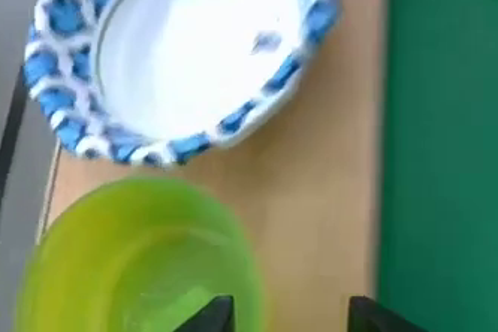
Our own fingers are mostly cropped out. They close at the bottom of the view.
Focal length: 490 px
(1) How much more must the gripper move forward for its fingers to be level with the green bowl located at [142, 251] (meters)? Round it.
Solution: 0.14
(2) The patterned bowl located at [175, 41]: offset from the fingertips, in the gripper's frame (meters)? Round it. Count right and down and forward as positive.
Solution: -0.05, -0.06, 0.21
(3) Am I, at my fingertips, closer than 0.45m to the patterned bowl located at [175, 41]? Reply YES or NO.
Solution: YES
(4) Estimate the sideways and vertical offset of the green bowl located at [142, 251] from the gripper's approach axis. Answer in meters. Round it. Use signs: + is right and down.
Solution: -0.07, 0.04
